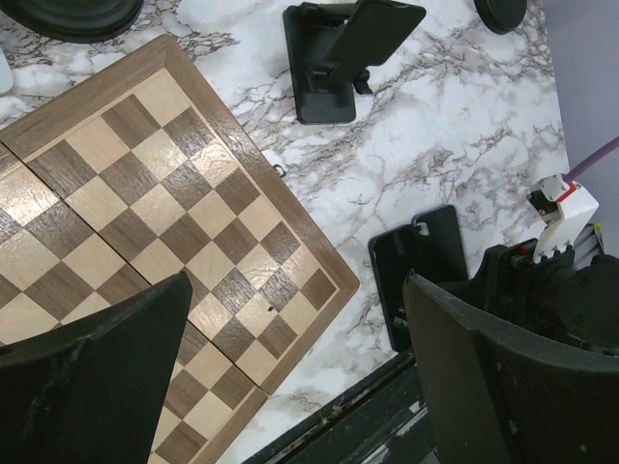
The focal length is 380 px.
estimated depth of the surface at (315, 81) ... 355 mm
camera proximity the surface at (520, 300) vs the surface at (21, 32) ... the surface at (21, 32)
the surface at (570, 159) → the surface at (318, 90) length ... 560 mm
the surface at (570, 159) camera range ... 692 mm
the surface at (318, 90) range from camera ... 386 mm
